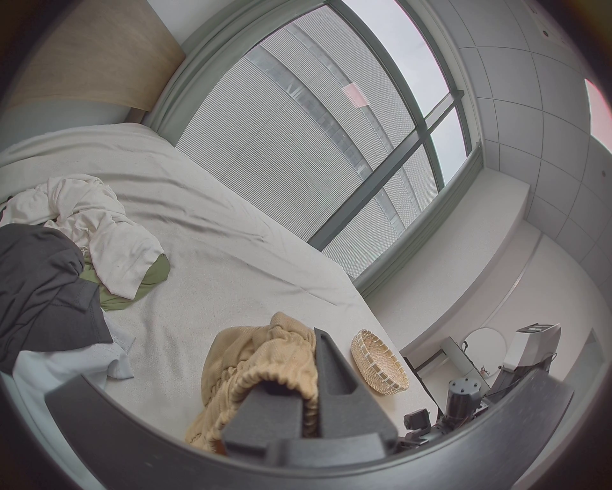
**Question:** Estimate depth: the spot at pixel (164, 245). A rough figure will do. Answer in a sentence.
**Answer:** The camera depth at the spot at pixel (164, 245) is 0.3 metres.

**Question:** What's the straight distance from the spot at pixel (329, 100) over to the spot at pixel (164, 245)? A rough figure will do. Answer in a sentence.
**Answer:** distance from the spot at pixel (329, 100) to the spot at pixel (164, 245) is roughly 1.3 metres

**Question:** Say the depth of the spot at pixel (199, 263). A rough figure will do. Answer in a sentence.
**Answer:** The spot at pixel (199, 263) has a depth from the camera of 0.4 metres.

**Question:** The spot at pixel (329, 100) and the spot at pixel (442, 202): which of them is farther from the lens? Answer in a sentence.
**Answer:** Between the spot at pixel (329, 100) and the spot at pixel (442, 202), the greater distance from the camera belongs to the spot at pixel (442, 202).

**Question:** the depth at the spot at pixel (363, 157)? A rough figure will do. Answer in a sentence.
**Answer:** The distance from the camera to the spot at pixel (363, 157) comes out to 1.3 metres.

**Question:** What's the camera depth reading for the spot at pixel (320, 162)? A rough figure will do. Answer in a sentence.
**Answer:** The distance between the lens and the spot at pixel (320, 162) is 1.2 metres.

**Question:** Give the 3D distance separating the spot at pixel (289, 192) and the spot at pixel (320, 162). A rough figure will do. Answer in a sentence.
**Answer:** The spot at pixel (320, 162) lies at a distance from the spot at pixel (289, 192) of about 0.3 metres.

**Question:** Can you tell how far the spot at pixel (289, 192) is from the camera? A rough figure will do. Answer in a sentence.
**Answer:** The camera is separated from the spot at pixel (289, 192) by 1.3 metres.

